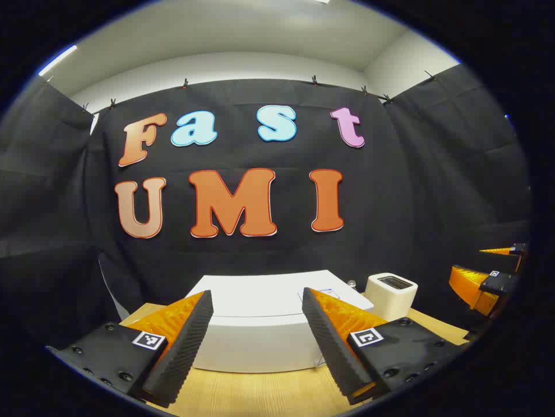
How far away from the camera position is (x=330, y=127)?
2.801 feet

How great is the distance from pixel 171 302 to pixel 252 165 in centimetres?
84.8

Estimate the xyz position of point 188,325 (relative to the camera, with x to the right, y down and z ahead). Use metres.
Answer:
(-0.051, 0.081, 0.080)

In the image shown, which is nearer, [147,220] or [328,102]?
[147,220]

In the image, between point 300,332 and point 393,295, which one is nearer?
point 300,332

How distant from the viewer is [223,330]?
0.261 meters

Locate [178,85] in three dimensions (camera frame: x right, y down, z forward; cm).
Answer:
(-58.5, -90.6, 80.0)

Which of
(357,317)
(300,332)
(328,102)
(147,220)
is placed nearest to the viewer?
(357,317)

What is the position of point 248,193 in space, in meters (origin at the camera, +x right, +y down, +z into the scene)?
(-0.121, -0.073, 0.760)

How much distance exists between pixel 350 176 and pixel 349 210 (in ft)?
0.602

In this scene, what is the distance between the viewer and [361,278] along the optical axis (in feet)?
2.744

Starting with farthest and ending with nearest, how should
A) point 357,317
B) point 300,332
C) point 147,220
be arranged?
point 147,220, point 300,332, point 357,317

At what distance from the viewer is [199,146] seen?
743mm

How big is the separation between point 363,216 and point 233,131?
0.776m

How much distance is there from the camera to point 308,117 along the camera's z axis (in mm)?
839

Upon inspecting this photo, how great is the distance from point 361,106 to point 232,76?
2.766 feet

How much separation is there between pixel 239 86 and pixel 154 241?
101.0cm

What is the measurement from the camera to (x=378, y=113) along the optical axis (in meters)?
0.931

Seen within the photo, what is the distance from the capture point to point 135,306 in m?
0.694

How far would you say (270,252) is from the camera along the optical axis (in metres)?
0.770

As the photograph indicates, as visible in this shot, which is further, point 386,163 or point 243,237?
point 386,163

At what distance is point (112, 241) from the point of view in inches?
26.59

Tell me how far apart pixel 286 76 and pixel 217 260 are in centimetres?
130.7
